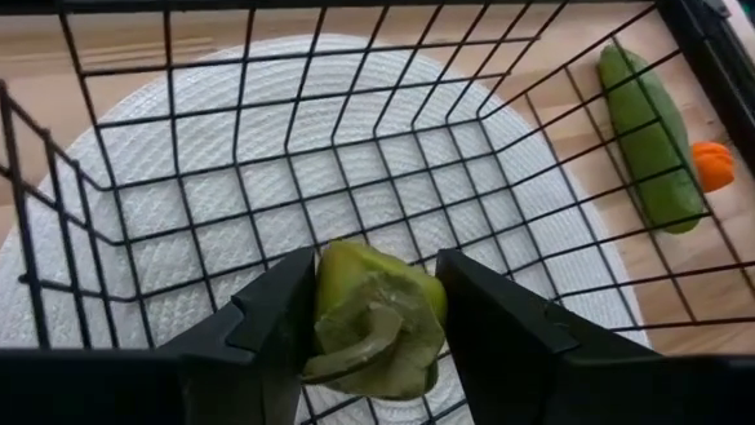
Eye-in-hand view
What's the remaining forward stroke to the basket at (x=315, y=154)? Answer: The basket at (x=315, y=154) is 5.1 inches ahead.
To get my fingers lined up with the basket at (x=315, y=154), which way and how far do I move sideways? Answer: 1.1 inches left, approximately.
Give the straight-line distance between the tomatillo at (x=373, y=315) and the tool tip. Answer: 1.1 inches.
